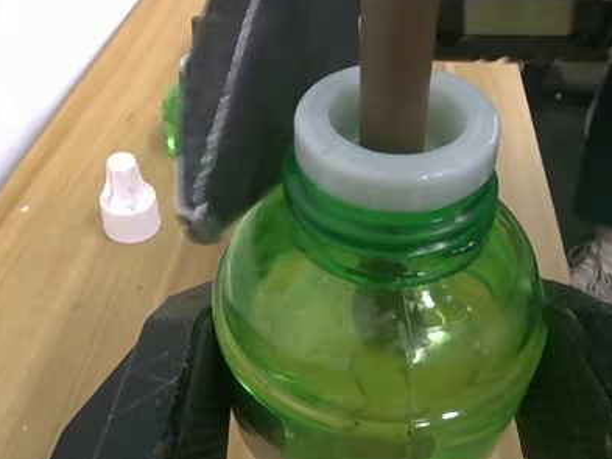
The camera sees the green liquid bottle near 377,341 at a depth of 67 mm.
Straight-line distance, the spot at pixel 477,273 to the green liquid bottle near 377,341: 13 mm.
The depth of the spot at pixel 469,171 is 61 mm.
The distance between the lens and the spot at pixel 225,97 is 70 mm.
